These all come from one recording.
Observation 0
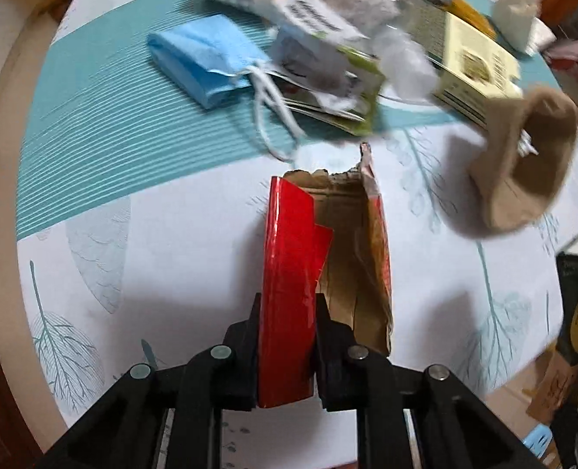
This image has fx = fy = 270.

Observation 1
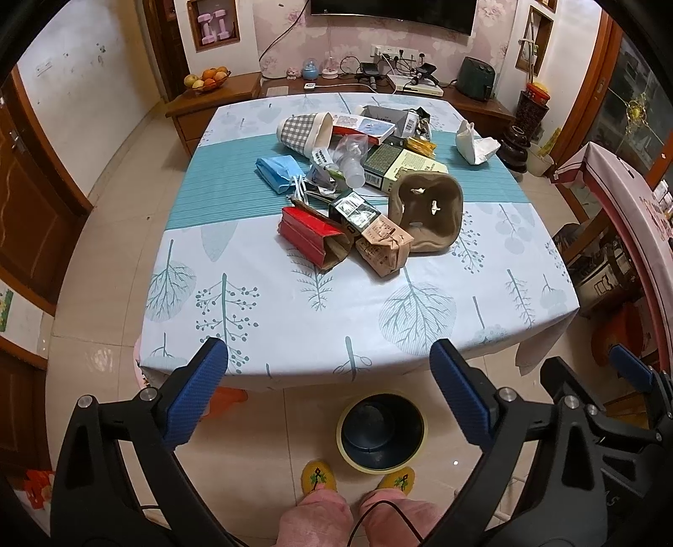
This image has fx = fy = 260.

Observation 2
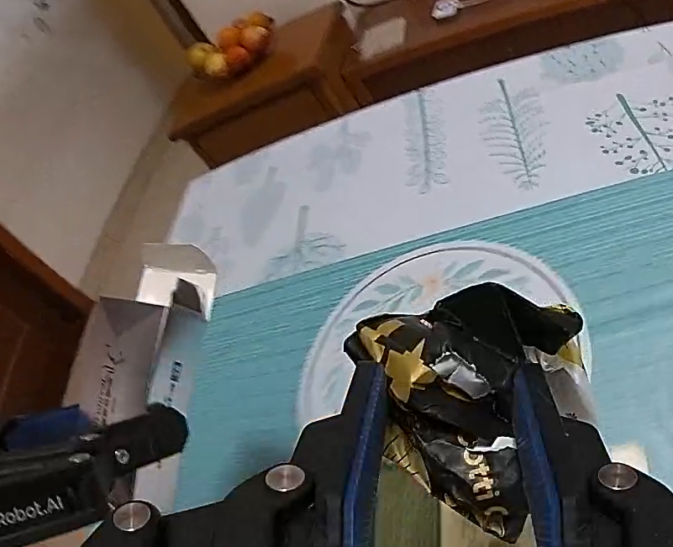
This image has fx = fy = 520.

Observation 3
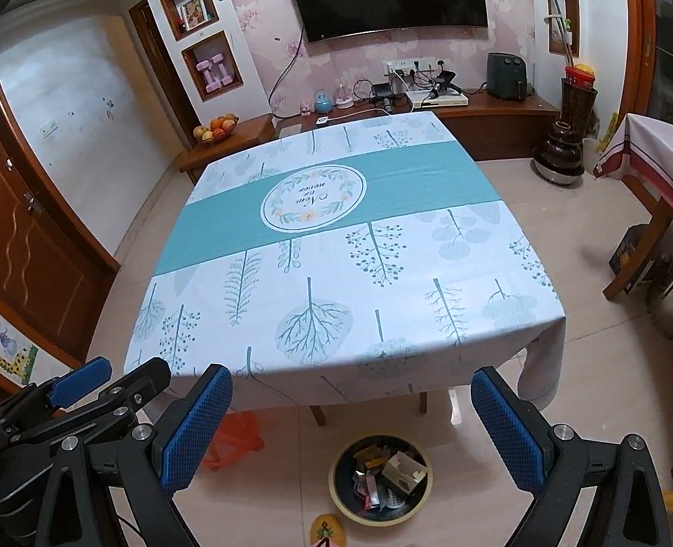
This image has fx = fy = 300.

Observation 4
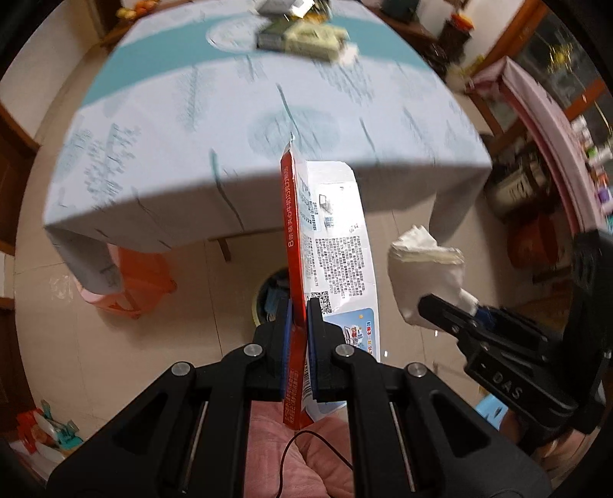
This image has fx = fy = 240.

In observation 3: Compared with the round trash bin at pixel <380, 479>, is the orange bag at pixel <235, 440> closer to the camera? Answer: No.
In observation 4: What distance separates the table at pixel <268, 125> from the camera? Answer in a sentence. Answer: The table at pixel <268, 125> appears at a camera distance of 23.3 centimetres.
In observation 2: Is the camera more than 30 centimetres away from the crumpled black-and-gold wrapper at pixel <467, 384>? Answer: No.
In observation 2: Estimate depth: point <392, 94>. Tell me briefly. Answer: Point <392, 94> is at a depth of 138.3 centimetres.
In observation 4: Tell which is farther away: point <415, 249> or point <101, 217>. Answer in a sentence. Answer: Given point <415, 249> and point <101, 217>, the farther one from the lens is point <101, 217>.
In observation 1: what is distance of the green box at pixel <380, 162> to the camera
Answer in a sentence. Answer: The distance between the lens and the green box at pixel <380, 162> is 37.0 centimetres.
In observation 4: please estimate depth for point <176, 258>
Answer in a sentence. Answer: By my estimate, point <176, 258> is 84.4 centimetres from the camera.
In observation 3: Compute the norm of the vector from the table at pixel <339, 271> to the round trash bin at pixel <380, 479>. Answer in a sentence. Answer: The direct distance between the table at pixel <339, 271> and the round trash bin at pixel <380, 479> works out to 60.3 centimetres.
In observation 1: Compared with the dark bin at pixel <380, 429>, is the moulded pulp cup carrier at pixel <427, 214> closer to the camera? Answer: Yes.
